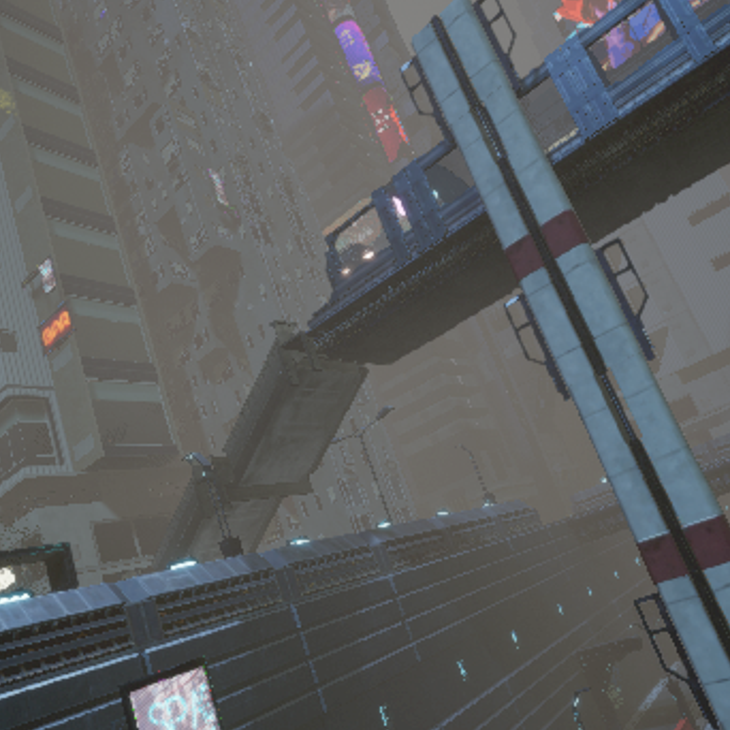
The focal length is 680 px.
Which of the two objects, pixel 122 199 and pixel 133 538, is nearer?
pixel 133 538

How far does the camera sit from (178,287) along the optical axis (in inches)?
2388

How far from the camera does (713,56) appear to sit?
18.4m

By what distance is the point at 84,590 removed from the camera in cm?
1838

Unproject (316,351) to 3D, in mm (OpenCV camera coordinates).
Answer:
(-1973, -475, 27793)

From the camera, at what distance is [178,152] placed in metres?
59.7

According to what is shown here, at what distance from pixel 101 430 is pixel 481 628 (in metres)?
25.0

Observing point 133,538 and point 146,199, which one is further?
point 146,199

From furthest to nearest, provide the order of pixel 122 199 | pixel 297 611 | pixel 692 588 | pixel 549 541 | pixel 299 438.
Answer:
1. pixel 122 199
2. pixel 549 541
3. pixel 299 438
4. pixel 297 611
5. pixel 692 588

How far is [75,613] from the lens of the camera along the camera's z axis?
1739cm

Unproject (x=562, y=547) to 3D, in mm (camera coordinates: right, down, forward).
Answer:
(12435, 11635, 42456)

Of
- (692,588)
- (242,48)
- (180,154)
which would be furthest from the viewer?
(242,48)

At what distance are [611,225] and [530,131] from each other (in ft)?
18.0

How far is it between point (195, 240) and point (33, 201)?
14498 mm

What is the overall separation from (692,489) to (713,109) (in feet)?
34.0

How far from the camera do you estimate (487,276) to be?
79.8 feet

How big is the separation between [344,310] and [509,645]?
1911 centimetres

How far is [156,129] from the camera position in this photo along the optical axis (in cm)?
6243

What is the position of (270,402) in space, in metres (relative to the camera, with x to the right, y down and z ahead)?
(-3.86, 1.59, 27.52)

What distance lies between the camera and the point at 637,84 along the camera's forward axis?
782 inches

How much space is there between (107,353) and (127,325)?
10.3 feet

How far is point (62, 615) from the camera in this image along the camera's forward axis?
56.2 feet

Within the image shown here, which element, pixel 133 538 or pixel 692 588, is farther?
pixel 133 538
